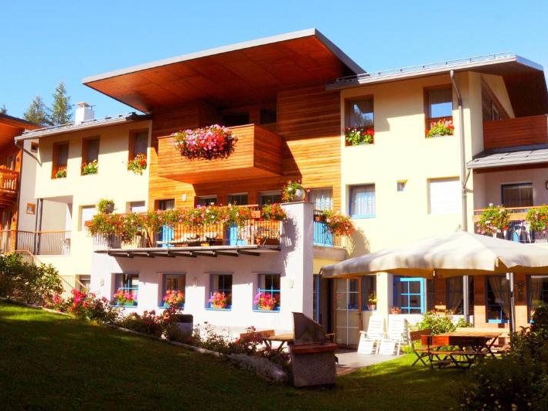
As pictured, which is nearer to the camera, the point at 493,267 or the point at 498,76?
the point at 493,267

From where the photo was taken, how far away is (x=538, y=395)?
6.96 m

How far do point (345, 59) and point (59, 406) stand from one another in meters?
15.3

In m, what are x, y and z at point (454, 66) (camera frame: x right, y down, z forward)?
(5.22, -4.03, 18.83)

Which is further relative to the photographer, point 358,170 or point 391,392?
point 358,170

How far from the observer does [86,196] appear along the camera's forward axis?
2695 centimetres

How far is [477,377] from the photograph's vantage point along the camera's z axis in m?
7.67

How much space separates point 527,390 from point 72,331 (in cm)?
817

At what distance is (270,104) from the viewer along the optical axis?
929 inches

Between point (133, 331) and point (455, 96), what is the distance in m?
11.7

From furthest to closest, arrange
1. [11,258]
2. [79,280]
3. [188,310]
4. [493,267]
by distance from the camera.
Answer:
1. [79,280]
2. [188,310]
3. [11,258]
4. [493,267]

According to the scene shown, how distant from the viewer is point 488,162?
18.5m

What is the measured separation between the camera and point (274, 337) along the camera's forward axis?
14253 millimetres

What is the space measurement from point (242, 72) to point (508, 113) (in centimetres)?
1039

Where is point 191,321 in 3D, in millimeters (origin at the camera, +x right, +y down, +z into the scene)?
(-1874, 2642, 15191)

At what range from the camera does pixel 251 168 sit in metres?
20.9

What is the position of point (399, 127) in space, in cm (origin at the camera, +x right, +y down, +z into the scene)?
(390, -242, 2034)

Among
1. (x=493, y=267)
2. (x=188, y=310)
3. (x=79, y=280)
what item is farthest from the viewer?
(x=79, y=280)

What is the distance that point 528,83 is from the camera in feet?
72.5

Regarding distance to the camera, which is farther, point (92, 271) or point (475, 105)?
point (92, 271)

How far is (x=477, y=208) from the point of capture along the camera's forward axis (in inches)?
756

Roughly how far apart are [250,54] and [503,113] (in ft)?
31.9

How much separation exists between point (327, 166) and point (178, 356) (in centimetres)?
1106
